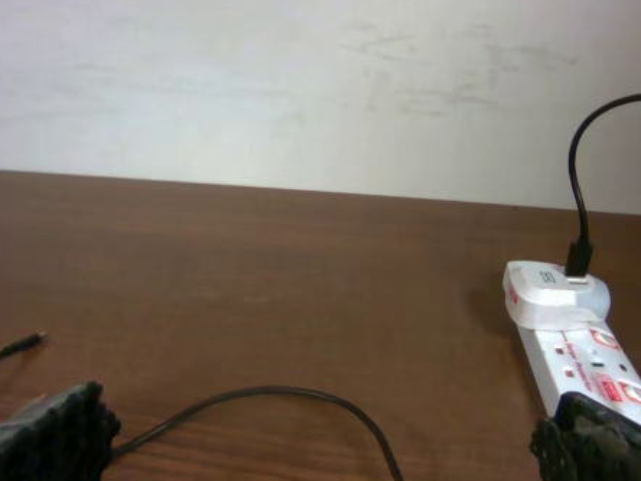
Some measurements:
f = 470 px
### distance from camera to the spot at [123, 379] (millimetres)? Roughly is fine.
332 millimeters.

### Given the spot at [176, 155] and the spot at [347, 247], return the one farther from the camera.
The spot at [176, 155].

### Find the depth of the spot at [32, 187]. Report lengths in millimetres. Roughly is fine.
621 millimeters.

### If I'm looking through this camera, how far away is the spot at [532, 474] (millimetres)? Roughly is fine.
272 millimeters.

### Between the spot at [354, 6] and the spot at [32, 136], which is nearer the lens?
The spot at [354, 6].

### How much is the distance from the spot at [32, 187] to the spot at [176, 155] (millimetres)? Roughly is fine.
191 millimeters.

